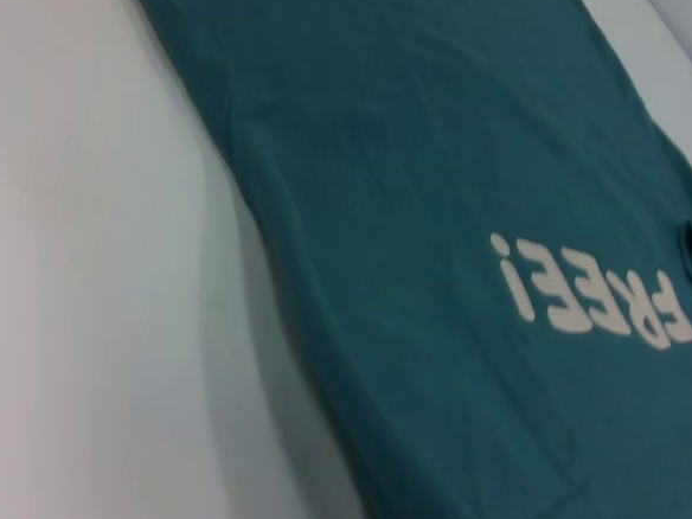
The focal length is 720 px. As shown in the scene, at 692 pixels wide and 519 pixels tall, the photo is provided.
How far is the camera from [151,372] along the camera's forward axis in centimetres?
20.4

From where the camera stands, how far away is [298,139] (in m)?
0.31

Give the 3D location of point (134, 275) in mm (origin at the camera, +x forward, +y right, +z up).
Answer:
(220, -64, -5)

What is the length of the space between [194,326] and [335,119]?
0.492 feet

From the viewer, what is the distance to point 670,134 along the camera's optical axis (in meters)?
0.69

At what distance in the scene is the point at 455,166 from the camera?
38.3 centimetres

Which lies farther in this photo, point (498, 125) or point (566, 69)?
point (566, 69)

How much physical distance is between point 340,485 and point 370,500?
1.2 cm

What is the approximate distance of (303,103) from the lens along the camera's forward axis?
1.079ft

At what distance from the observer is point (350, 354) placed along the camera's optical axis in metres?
0.25

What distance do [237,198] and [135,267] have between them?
2.30 inches

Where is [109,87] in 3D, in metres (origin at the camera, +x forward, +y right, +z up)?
(0.260, -0.084, 0.061)

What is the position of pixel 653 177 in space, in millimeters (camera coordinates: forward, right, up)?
(572, 240, 64)

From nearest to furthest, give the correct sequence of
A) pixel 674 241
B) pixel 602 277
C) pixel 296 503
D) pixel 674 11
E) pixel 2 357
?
pixel 2 357, pixel 296 503, pixel 602 277, pixel 674 241, pixel 674 11

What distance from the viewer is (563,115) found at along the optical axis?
1.742ft

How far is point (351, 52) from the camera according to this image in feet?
1.27

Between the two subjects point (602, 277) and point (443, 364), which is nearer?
point (443, 364)

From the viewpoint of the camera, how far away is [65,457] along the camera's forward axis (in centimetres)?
17.7

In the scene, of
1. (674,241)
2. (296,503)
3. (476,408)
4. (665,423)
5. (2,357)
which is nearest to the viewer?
(2,357)

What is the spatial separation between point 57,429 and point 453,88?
0.33m

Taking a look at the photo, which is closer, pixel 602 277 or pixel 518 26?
pixel 602 277

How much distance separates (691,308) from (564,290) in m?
0.14

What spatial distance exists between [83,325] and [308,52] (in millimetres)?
206
